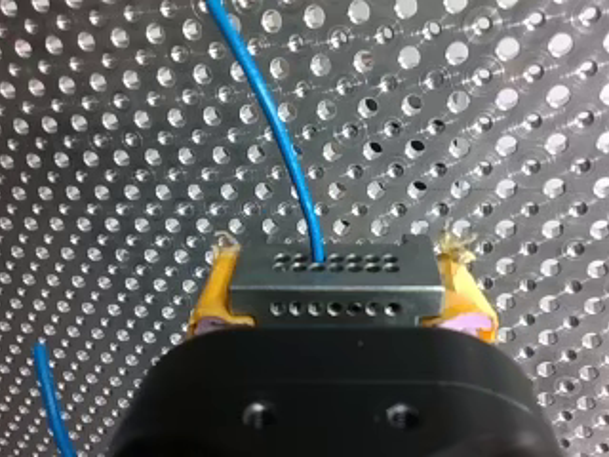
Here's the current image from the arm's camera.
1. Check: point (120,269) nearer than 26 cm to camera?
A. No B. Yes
A
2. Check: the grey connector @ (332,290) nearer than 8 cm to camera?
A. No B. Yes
A
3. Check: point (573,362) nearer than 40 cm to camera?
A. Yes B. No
A
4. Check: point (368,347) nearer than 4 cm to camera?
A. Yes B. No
B
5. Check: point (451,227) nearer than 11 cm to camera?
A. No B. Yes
A
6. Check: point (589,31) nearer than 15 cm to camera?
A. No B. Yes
A
